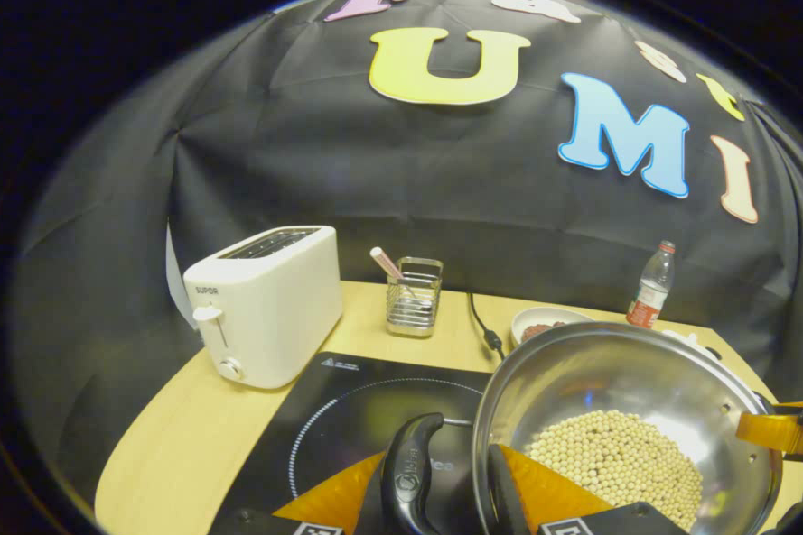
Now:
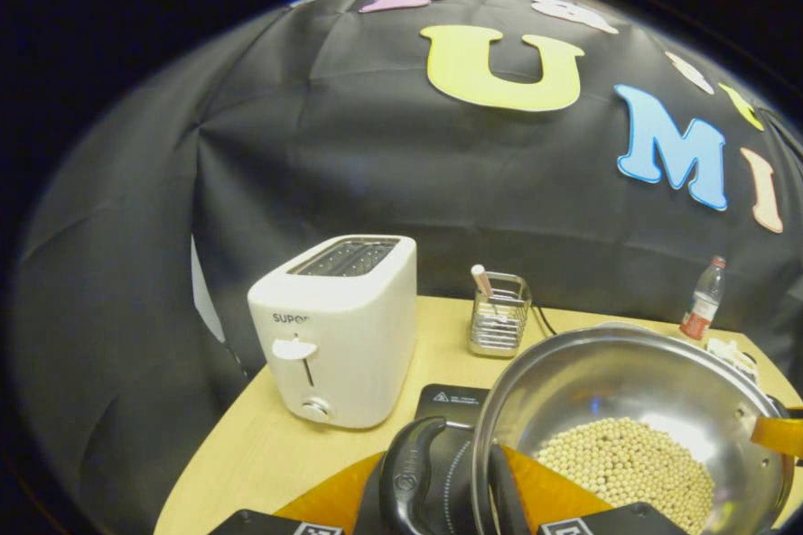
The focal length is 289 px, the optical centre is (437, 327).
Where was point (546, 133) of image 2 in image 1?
[483, 125]
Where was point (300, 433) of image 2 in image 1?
[223, 392]
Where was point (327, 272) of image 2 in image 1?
[248, 255]
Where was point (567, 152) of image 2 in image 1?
[502, 142]
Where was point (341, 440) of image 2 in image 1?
[254, 399]
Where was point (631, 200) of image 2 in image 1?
[574, 187]
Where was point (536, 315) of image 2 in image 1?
[468, 300]
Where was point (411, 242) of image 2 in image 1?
[330, 230]
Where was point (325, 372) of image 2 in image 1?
[235, 335]
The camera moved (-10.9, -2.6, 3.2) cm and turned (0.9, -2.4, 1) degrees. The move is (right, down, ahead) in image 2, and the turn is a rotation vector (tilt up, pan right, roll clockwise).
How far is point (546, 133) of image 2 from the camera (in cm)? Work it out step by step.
In image 1: (483, 125)
Lens distortion: too large to triangulate
Estimated depth ≈ 39.5 cm
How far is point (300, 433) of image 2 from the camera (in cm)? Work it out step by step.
In image 1: (223, 392)
Lens distortion: too large to triangulate
Estimated depth ≈ 26.1 cm
